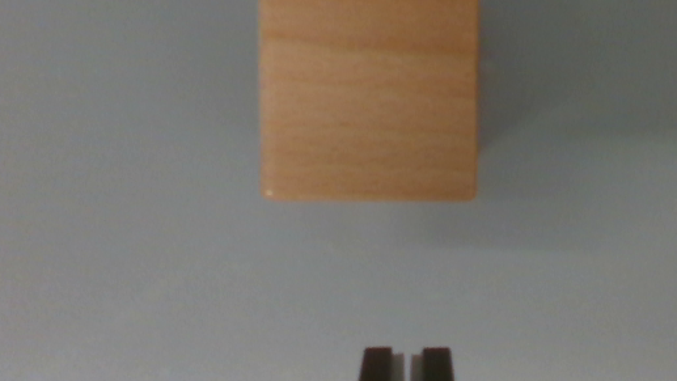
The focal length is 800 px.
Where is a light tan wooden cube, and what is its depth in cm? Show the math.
Position in the image: (368, 93)
Edges: (259, 93), (477, 93)
Span in pixels = 477 - 259 = 218 px
Physical span ≈ 4.4 cm
Distance from the camera = focal length × physical span / span in pixels = 800 × 4.4 / 218 = 16.1 cm
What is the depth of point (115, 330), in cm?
20.2
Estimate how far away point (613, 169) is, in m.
0.202
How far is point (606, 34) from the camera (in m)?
0.200
